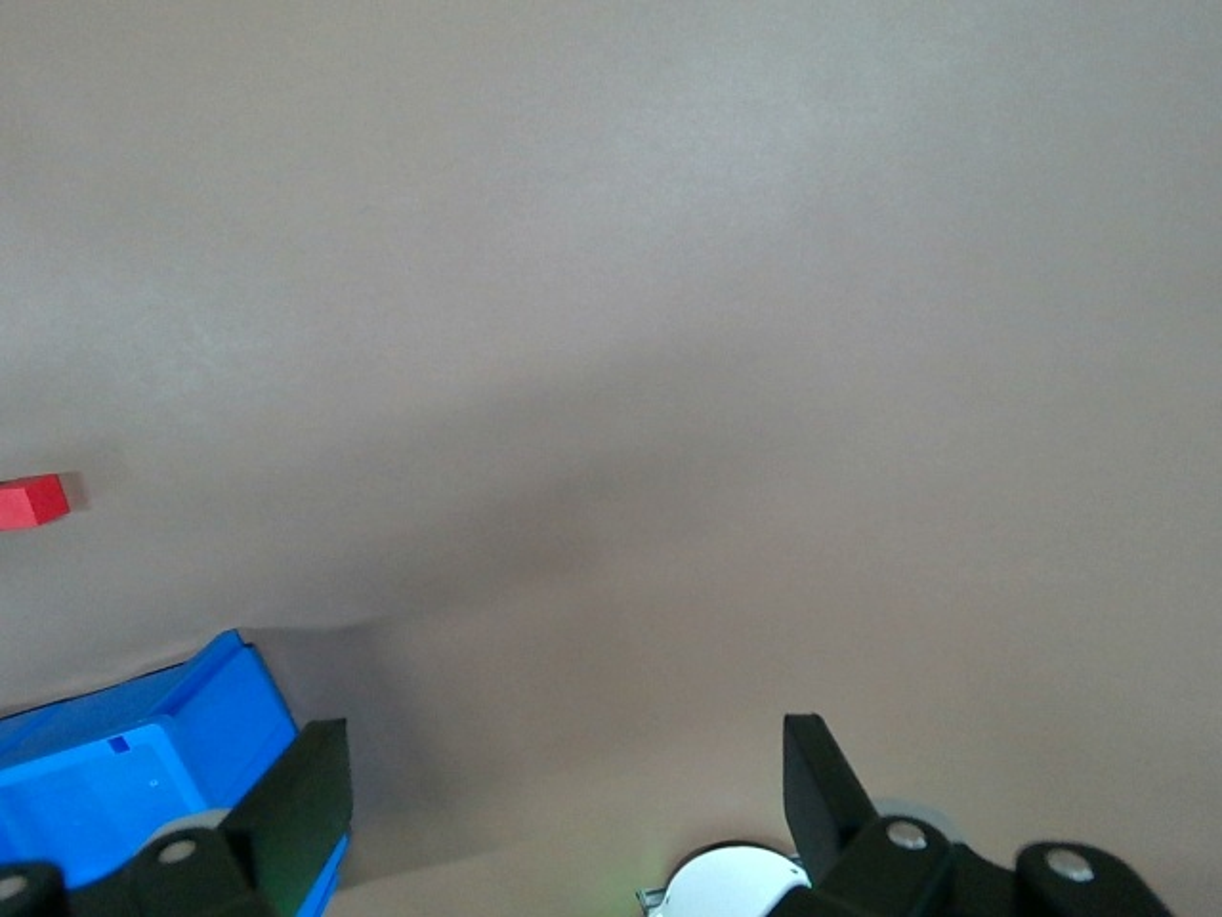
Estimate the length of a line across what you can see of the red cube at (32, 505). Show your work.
Physical size ≈ 4.1 cm
Opposite edges: (28, 477), (36, 526)
Size in the image = √((36 − 28)² + (526 − 477)²) = 50 px
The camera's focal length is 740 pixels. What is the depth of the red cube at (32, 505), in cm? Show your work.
Depth = focal length × physical size / size in the image = 740 × 4.1 / 50 = 60.7 cm
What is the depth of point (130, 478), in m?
0.623
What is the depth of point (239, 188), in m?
0.553
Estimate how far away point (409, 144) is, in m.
0.539
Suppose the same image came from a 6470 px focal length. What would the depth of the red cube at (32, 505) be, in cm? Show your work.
Depth = focal length × physical size / size in the image = 6470 × 4.1 / 50 = 530.5 cm
